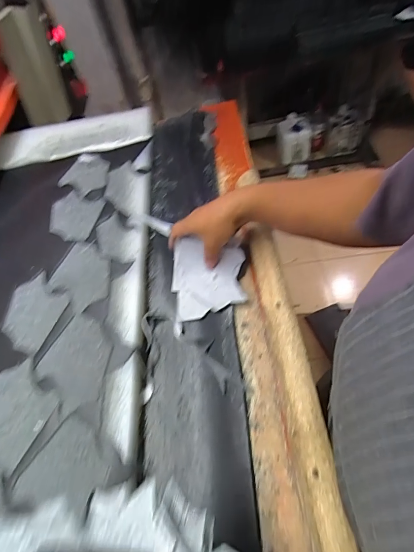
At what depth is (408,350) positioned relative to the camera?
0.208 m

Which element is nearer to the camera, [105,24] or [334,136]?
[105,24]

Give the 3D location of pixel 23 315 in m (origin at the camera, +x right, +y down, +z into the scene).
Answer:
(-0.290, 0.063, 0.542)

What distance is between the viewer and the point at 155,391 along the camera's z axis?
0.483 m

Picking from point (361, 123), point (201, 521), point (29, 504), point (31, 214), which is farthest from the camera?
point (361, 123)

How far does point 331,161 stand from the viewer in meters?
1.983

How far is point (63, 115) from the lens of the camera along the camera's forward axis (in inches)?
37.92

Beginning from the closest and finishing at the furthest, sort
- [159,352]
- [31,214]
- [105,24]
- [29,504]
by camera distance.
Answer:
[29,504] → [159,352] → [31,214] → [105,24]

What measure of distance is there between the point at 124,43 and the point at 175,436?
5.760ft

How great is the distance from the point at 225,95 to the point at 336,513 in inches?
83.93

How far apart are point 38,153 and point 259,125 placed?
149.4 centimetres

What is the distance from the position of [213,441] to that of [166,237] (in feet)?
1.167

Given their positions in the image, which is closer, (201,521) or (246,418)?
(201,521)

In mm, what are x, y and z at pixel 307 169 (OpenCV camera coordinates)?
(585, -619, 1993)

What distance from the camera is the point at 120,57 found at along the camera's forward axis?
1682 mm

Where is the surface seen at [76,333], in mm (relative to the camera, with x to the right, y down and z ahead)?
(-195, 87, 513)

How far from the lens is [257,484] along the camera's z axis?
38.7 cm

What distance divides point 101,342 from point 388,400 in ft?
1.274

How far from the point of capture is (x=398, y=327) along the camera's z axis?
0.219 meters

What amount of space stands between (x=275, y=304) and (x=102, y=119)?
0.599 metres

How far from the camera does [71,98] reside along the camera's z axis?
1.003 m

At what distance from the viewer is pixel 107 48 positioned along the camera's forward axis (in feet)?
5.314

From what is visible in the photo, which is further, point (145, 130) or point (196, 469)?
point (145, 130)
